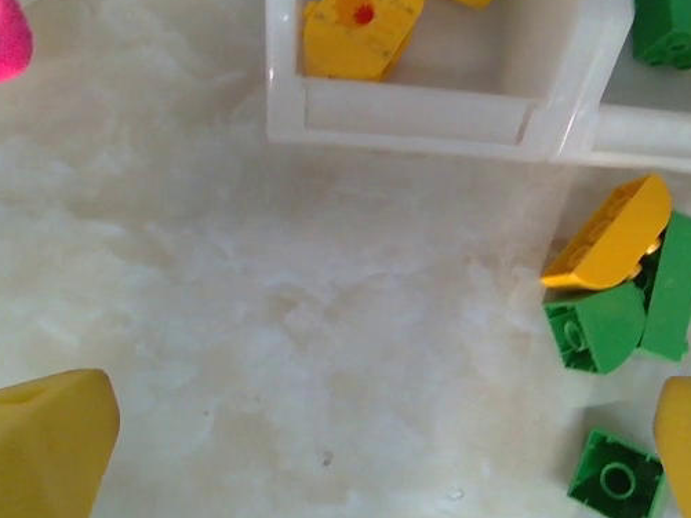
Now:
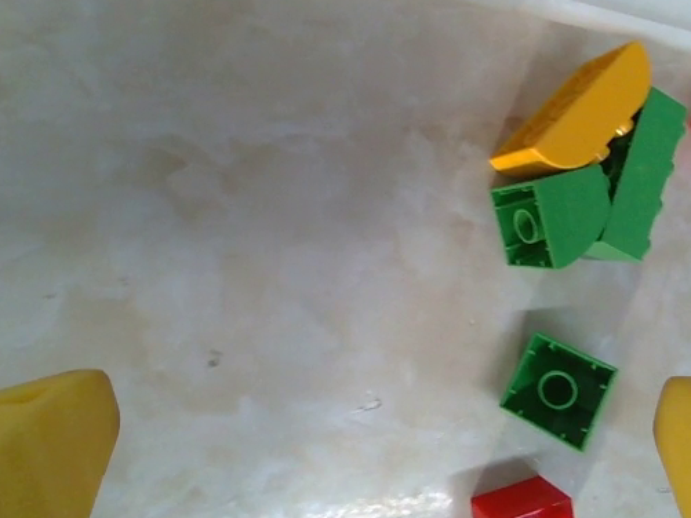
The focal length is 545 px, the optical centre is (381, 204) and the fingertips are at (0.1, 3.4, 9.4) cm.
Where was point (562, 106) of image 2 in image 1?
[597, 231]
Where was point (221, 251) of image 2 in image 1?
[328, 371]
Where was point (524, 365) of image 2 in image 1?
[586, 458]
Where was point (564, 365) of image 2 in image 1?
[622, 458]
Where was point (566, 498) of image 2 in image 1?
out of view
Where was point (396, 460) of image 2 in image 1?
out of view
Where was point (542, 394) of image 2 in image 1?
[604, 485]
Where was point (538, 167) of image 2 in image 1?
[579, 287]
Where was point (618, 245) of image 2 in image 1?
[657, 350]
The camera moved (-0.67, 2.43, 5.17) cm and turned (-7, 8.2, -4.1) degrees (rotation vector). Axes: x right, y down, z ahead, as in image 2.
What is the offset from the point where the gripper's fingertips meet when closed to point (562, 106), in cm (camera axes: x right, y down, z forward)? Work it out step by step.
Match in image 1: (597, 231)
Lens distortion: small
Corrected for the turn = (597, 231) rotated by (7, -8.2, 4.1) degrees = (511, 177)
Shift in y = 177 - 106 = 71 px
Pixels from centre = 177 - 204 = -27 px
Depth = (focal length * move down - pixels from centre * move ahead) / shift = (545 * 2.43 - (-27) * 5.17) / 71 = (1324.35 - (-139.59)) / 71 = 1463.94 / 71 = 20.6 cm
Right of the camera = (x - centre x) * depth / focal length = (562 - 381) * 20.6 / 545 = 6.8 cm
Down from the camera = (y - centre y) * depth / focal length = (106 - 204) * 20.6 / 545 = -3.7 cm
Offset = (right, down, depth) - fingertips = (6.8, -3.7, 20.6) - (0.1, 3.4, 9.4) = (6.7, -7.1, 11.2) cm
If I closed now, would that point be between the fingertips? no
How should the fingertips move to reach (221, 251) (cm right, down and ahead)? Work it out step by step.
Match in image 1: (328, 371)
Lens distortion: small
Corrected for the turn = (328, 371) rotated by (7, -8.2, 4.1) degrees = (241, 297)
Shift in y = 297 - 251 = 46 px
Pixels from centre = 297 - 204 = 93 px
Depth = (focal length * move down - pixels from centre * move ahead) / shift = (545 * 2.43 - 93 * 5.17) / 46 = (1324.35 - 480.81) / 46 = 843.54 / 46 = 18.3 cm
Right of the camera = (x - centre x) * depth / focal length = (221 - 381) * 18.3 / 545 = -5.4 cm
Down from the camera = (y - centre y) * depth / focal length = (251 - 204) * 18.3 / 545 = 1.6 cm
Offset = (right, down, depth) - fingertips = (-5.4, 1.6, 18.3) - (0.1, 3.4, 9.4) = (-5.5, -1.8, 8.9) cm
If I closed now, would that point be between the fingertips? no
